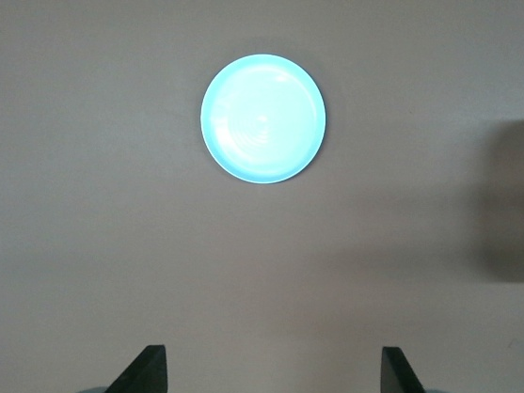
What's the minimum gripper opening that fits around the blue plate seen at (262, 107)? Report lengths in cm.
18.6 centimetres
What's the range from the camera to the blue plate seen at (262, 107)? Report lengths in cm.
55.0 centimetres
